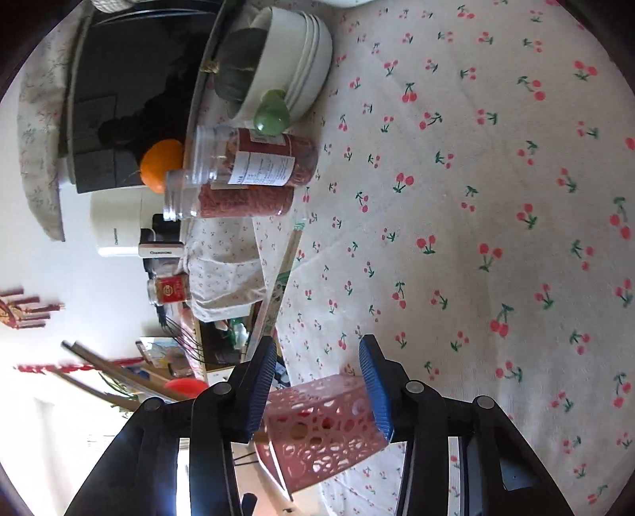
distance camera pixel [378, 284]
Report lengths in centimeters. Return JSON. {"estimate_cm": 17.8}
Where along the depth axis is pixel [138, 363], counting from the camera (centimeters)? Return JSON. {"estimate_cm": 124.9}
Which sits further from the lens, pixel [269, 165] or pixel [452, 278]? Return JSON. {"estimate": "pixel [269, 165]"}
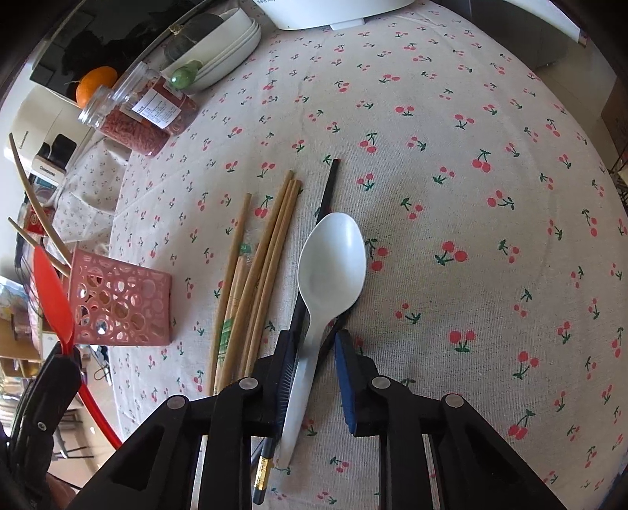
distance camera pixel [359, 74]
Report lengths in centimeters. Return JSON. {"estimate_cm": 15.3}
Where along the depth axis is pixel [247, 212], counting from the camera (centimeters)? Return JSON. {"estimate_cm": 16.6}
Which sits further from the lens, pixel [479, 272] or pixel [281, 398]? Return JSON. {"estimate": "pixel [479, 272]"}
